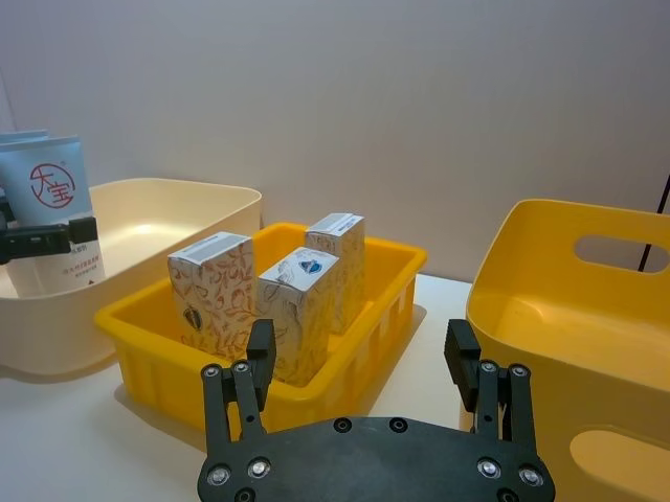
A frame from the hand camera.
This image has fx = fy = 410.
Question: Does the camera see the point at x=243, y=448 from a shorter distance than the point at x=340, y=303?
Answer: yes

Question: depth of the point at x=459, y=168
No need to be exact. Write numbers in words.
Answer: forty-seven centimetres

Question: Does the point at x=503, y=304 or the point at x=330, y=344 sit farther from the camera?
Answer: the point at x=503, y=304

